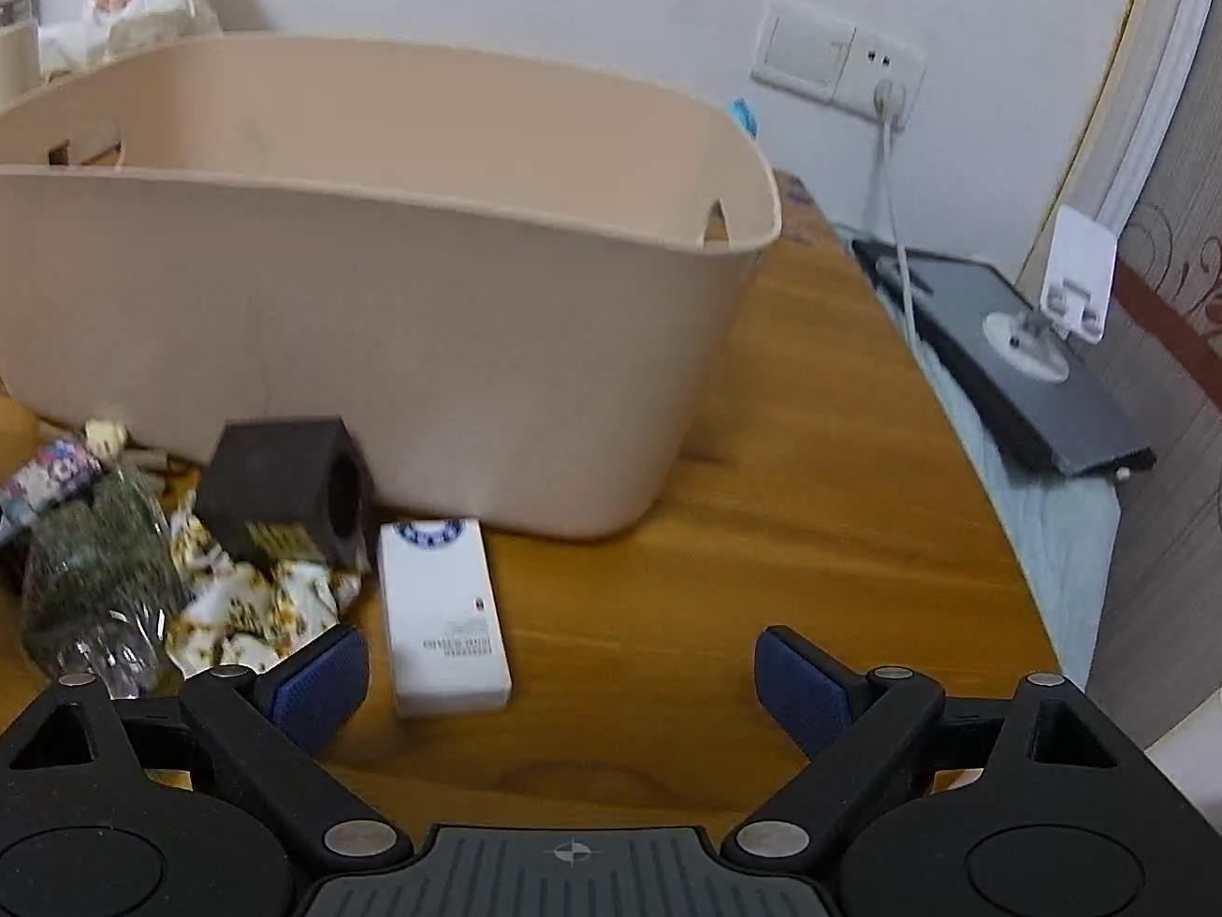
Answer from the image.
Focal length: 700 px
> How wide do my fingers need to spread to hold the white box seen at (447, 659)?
3 centimetres.
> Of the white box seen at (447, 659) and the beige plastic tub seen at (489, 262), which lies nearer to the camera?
The beige plastic tub.
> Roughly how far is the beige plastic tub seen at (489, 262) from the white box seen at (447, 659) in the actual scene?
11 centimetres.
